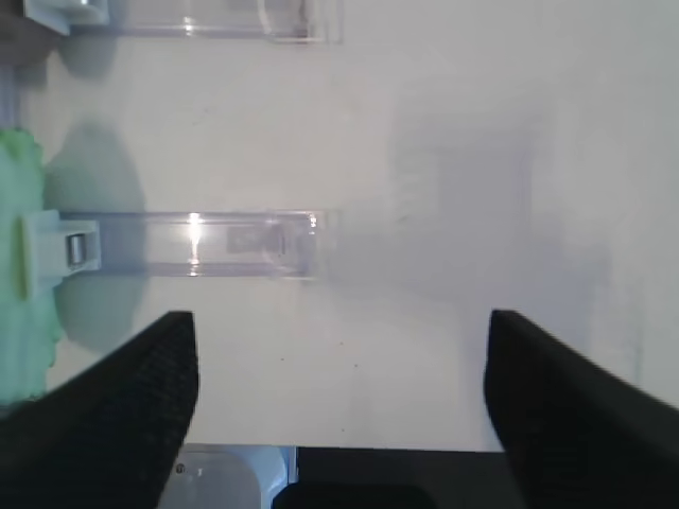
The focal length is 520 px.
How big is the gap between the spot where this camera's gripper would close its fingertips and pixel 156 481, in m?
0.047

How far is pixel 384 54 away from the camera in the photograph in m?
0.272

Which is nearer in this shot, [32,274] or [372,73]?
[32,274]

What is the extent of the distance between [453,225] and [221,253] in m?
0.128

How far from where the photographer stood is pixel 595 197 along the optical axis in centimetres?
28.3

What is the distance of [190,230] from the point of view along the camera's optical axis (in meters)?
0.281

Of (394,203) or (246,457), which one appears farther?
(246,457)

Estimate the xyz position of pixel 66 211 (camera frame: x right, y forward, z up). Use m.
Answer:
(-0.147, 0.278, 0.014)

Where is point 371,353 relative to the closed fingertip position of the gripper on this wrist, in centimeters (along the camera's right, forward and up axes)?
(1.7, 16.9, -4.0)

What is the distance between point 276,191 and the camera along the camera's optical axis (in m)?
0.280

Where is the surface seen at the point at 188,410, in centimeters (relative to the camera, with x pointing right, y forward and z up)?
(-3.4, 11.6, -3.8)

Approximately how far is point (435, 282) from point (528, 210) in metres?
0.064

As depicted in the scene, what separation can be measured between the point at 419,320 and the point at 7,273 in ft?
0.648

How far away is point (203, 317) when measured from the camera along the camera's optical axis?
0.943ft

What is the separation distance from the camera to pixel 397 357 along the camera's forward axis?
0.292 m

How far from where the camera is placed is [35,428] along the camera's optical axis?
0.233ft

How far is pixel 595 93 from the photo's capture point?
0.907 feet

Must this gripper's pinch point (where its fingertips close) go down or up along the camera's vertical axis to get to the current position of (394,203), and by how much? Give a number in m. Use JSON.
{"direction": "up", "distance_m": 0.044}

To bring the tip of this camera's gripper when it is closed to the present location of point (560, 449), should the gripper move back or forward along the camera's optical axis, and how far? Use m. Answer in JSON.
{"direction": "back", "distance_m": 0.036}

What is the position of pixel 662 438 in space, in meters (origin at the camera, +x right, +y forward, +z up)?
(0.042, 0.068, -0.026)

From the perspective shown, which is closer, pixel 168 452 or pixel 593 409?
pixel 593 409

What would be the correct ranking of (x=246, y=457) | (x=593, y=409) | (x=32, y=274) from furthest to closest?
(x=246, y=457)
(x=32, y=274)
(x=593, y=409)

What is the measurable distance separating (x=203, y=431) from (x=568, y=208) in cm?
23.8

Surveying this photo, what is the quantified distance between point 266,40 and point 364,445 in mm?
229

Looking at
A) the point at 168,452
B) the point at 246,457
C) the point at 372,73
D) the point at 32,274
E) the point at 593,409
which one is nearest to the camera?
the point at 593,409

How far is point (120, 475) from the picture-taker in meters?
0.084

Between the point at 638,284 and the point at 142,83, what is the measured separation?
0.947ft
